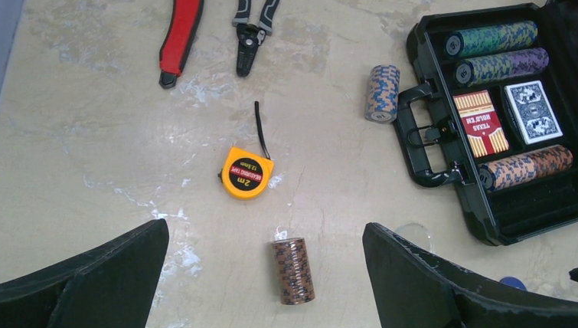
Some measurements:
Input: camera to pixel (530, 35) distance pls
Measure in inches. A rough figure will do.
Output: Roughly 20 inches.
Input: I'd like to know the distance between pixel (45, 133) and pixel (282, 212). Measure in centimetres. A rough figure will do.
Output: About 29 centimetres, straight-line.
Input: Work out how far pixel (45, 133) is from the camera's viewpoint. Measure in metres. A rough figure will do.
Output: Close to 0.38 metres.
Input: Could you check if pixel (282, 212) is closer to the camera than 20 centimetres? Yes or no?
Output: no
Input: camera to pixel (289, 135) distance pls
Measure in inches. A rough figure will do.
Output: It's 17 inches away.
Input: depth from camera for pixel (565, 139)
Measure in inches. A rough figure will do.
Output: Around 19 inches.
